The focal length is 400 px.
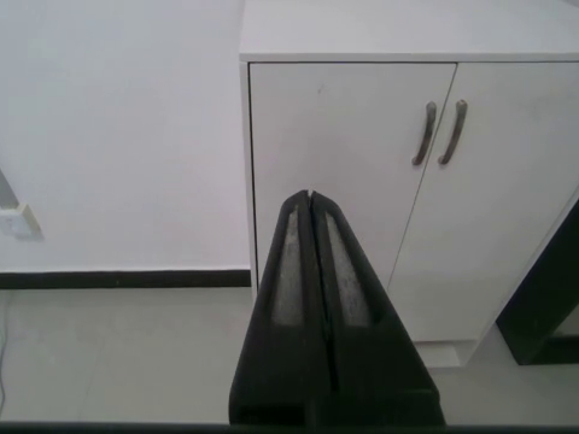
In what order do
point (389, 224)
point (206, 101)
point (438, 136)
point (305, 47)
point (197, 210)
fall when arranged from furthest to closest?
point (197, 210) > point (206, 101) > point (389, 224) > point (438, 136) > point (305, 47)

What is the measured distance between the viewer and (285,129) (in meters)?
0.506

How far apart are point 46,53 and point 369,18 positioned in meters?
0.568

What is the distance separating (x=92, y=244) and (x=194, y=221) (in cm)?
29.0

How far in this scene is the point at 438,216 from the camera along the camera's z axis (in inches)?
25.32

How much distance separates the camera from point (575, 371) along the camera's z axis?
3.455 feet

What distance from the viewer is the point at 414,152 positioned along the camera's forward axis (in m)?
0.555

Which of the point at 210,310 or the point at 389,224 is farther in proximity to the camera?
the point at 210,310

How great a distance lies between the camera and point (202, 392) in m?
0.948

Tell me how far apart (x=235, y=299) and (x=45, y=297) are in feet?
1.778

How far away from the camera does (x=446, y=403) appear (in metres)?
0.963

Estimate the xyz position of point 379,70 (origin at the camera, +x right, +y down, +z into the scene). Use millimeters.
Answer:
(103, -170, 468)

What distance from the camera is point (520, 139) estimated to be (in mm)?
552

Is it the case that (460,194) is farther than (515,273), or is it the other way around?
(515,273)

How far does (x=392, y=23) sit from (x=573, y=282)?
649mm

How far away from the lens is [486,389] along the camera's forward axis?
1.003 metres

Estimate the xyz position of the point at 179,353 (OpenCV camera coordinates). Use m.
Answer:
(-0.285, 0.352, 1.010)

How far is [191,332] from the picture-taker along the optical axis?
105.4cm

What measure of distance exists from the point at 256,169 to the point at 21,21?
19.89 inches

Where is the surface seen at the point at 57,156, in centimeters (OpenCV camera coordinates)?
(-50.0, -13.1, 83.8)

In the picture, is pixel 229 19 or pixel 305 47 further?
pixel 229 19

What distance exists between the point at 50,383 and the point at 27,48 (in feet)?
2.489

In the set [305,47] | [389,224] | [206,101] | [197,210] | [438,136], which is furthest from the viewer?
[197,210]
